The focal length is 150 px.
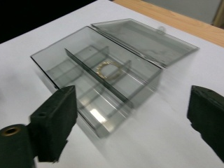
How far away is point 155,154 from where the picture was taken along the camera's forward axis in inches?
7.13

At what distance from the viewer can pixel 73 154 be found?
19.4 cm

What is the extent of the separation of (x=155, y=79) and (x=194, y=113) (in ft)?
0.40

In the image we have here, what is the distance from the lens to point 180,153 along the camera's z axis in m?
0.18

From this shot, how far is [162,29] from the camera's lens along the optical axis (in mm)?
331

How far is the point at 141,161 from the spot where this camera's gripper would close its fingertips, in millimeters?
109

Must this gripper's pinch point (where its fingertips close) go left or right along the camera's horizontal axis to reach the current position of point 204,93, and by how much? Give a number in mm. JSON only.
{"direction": "right", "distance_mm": 38}

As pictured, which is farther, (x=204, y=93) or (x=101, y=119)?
(x=101, y=119)

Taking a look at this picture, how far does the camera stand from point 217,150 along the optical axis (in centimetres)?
7.2

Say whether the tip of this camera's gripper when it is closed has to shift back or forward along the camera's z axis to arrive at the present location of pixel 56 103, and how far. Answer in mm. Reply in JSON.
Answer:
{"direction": "back", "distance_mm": 37}

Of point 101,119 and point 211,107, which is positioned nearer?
point 211,107

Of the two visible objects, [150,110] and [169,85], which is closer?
[150,110]

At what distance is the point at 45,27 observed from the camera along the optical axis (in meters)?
0.41

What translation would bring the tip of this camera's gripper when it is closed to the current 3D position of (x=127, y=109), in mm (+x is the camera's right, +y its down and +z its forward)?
(6, 25, 85)

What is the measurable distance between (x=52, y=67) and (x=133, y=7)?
1.046 feet

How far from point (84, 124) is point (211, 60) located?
246 mm

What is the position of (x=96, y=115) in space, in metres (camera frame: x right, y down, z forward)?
(-0.022, 0.046, 0.224)

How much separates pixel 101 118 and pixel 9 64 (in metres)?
0.24

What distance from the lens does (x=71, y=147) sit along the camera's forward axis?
7.86 inches

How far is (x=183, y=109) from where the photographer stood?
0.21 m

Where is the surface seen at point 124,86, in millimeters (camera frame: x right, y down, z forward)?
(20, 4, 249)

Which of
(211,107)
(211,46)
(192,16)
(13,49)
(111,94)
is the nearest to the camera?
(211,107)

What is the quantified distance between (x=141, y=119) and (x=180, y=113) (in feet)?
0.19

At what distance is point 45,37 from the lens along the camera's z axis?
376 mm

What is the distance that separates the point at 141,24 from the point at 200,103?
12.38 inches

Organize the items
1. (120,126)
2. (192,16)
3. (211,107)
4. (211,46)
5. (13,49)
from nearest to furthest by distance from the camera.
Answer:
(211,107), (120,126), (211,46), (13,49), (192,16)

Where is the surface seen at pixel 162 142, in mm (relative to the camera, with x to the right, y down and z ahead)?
(63, 74, 189)
